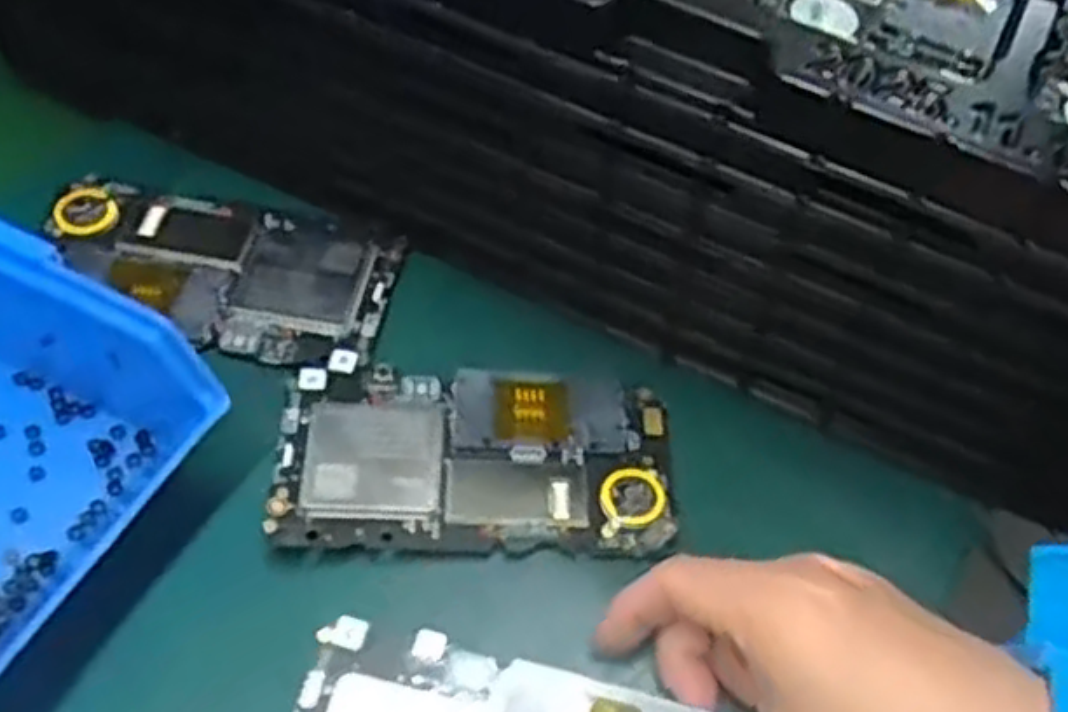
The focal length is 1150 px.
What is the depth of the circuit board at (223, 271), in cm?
40.1
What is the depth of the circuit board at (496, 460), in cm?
36.8
